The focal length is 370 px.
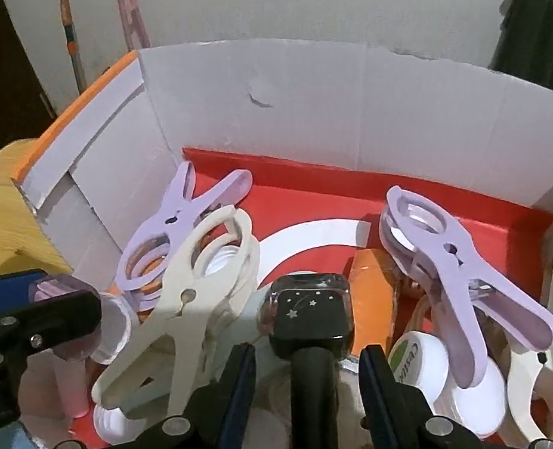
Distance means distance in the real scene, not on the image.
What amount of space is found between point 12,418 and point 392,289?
0.175 meters

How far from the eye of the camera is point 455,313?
12.5 cm

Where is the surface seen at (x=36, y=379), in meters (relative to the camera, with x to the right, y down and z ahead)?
(-0.126, 0.075, 0.148)

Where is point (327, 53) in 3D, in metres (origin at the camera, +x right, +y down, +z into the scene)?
(0.024, -0.088, 0.172)

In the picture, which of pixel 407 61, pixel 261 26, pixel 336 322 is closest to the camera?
pixel 336 322

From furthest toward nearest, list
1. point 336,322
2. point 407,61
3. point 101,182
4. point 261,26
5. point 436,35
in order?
point 261,26
point 436,35
point 101,182
point 407,61
point 336,322

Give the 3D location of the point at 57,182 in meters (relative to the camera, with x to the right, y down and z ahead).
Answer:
(-0.108, -0.023, 0.159)

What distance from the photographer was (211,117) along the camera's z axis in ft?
0.735

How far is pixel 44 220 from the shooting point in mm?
156

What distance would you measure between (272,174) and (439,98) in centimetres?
11.6

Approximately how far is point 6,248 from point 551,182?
42.3 cm

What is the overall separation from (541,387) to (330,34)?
1.098 meters

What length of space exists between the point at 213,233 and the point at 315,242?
6.8 cm

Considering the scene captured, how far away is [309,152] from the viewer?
22.4 cm

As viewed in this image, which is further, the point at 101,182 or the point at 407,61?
the point at 101,182

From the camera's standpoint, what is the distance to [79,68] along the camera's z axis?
47.40 inches

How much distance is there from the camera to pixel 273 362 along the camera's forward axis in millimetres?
148

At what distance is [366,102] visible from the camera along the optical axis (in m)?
0.186

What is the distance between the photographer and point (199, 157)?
0.251 metres

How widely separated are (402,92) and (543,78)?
2.384ft

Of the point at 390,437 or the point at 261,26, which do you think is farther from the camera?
the point at 261,26

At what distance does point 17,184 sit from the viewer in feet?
0.443

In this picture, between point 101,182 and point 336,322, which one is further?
point 101,182
